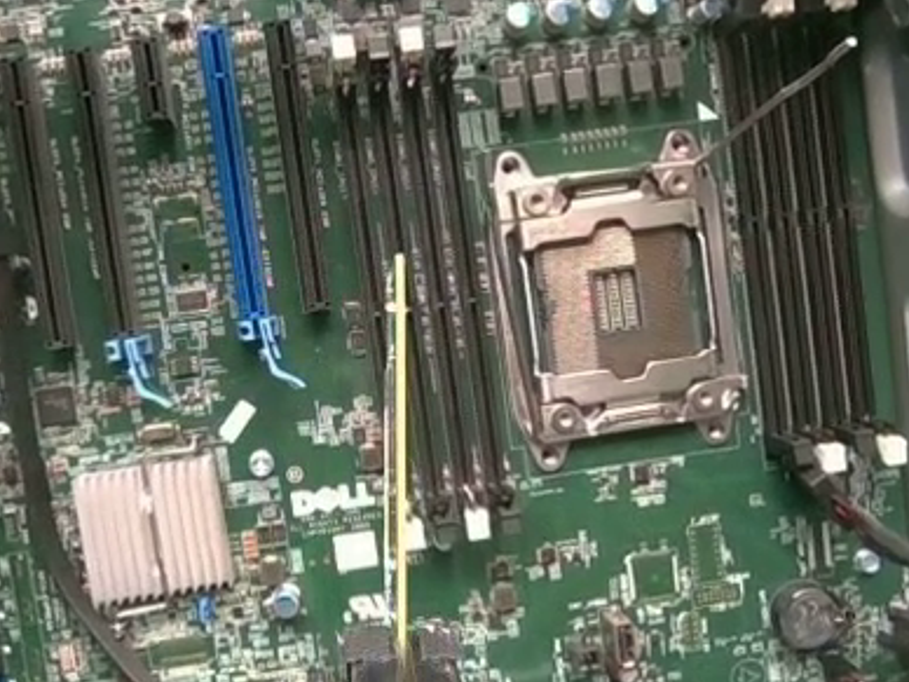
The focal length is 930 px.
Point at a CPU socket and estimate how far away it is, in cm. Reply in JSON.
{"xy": [610, 261], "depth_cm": 29.4}
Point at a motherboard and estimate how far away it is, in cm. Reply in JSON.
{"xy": [483, 78], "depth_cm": 29.2}
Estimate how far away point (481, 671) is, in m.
0.301
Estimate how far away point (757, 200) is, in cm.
29.5
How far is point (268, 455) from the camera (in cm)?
29.4
